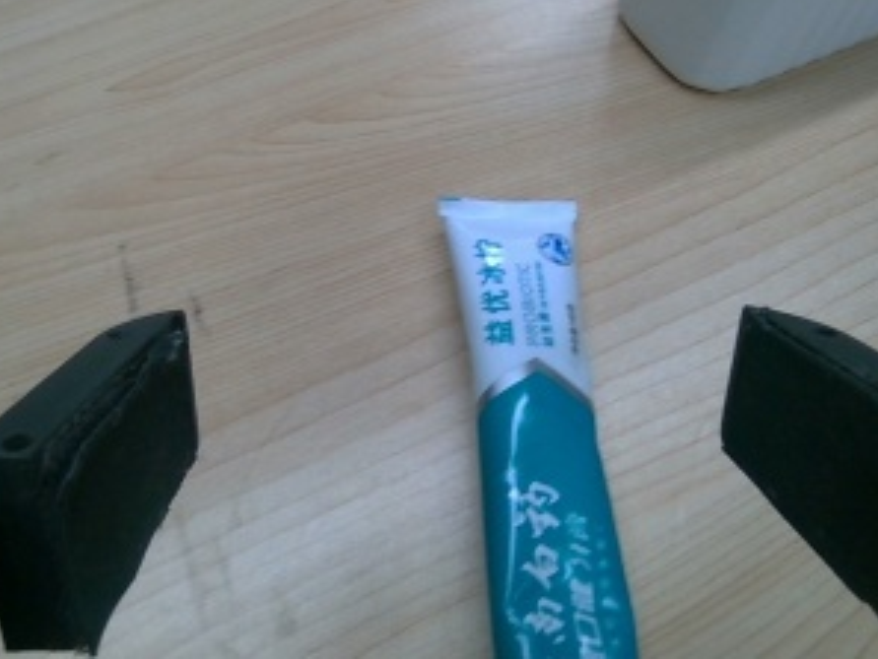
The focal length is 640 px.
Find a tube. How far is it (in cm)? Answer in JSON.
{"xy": [560, 607], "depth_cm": 15.0}
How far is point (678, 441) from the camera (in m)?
0.19
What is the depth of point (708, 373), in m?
0.20
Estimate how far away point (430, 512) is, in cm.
18.3
